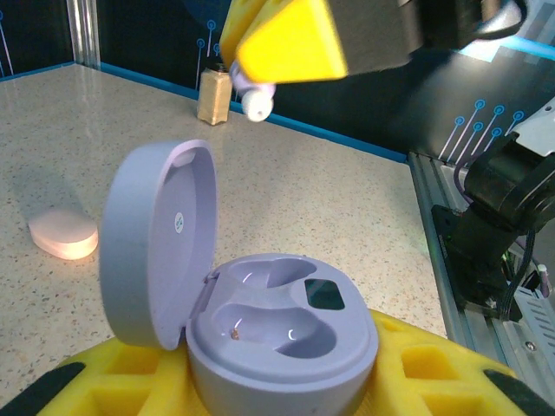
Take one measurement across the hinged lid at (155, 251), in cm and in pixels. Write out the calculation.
Physical span: about 3.6 cm
Edges: (148, 346), (165, 142)
Apparent span = sqrt((165 - 148)^2 + (346 - 142)^2) = 205 px
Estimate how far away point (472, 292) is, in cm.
36.8
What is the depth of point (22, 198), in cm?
34.5
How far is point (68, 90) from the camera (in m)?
0.580
